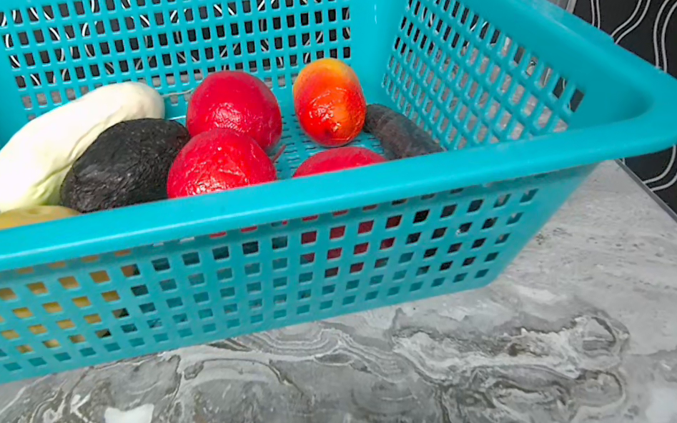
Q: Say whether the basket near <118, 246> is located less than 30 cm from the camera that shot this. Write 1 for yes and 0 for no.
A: 1
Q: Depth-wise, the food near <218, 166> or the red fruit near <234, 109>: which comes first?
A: the food
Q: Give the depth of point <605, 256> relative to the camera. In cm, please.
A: 27.9 cm
